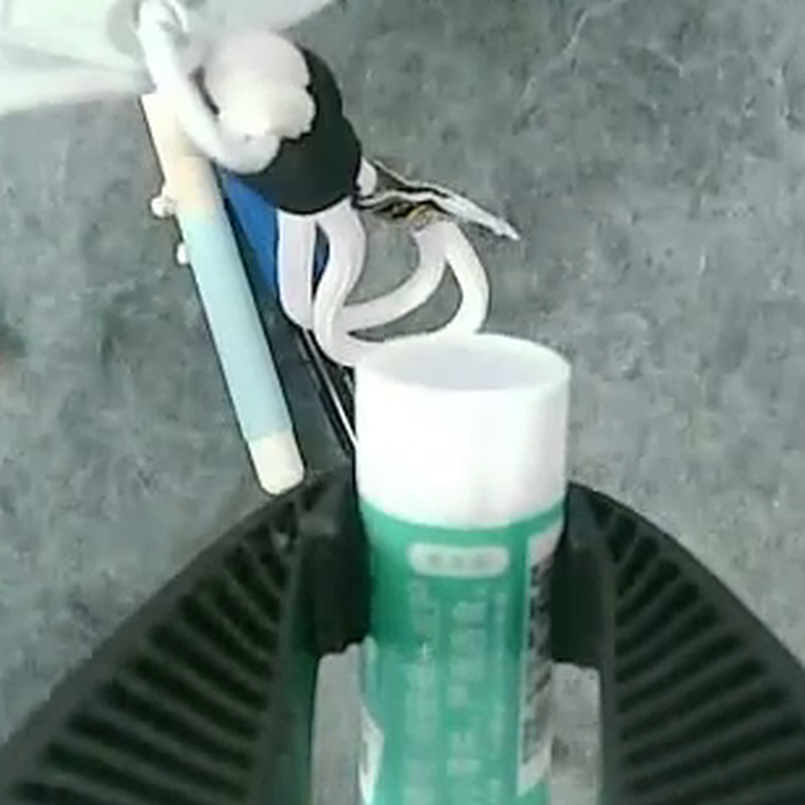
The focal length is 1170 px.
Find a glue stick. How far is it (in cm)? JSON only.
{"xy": [461, 414], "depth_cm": 11.1}
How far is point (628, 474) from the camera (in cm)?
29.4
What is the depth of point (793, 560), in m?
0.293
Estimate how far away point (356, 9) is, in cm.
30.1
